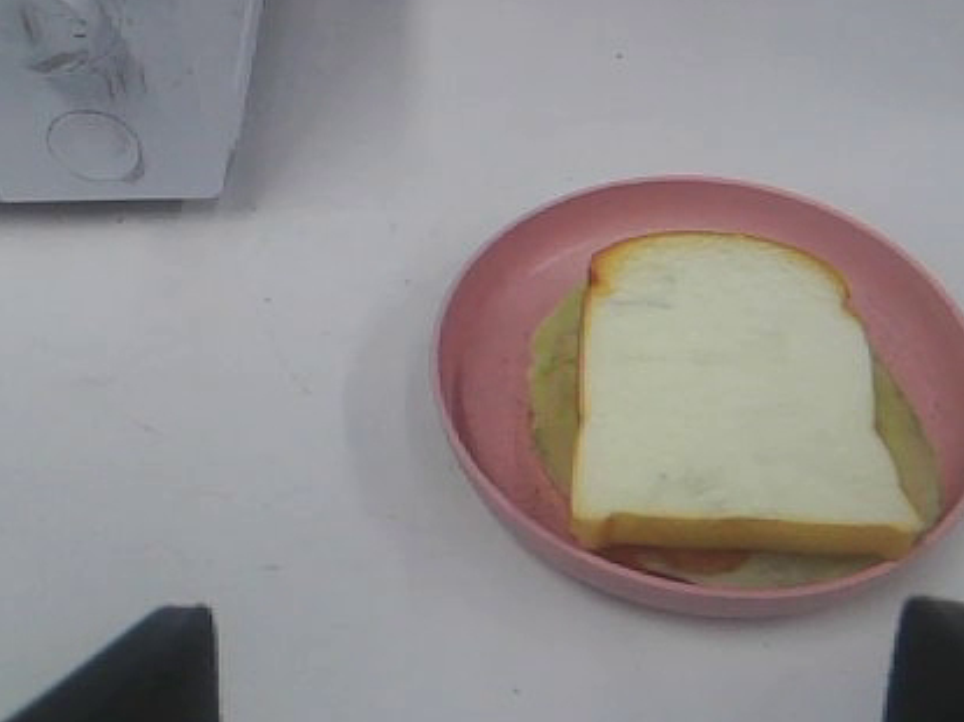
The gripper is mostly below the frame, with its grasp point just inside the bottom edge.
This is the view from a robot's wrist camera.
The left/right displacement of the shallow round pink plate at pixel [520, 275] relative to the tool tip is 0.7 cm left.
In this image, the round button at pixel [96, 147] sits on the gripper's left.
The along-axis distance from the fingertips to the shallow round pink plate at pixel [520, 275] works out to 36.8 cm.
The fingertips would draw even with the round button at pixel [96, 147] after a forward move of 38.5 cm.
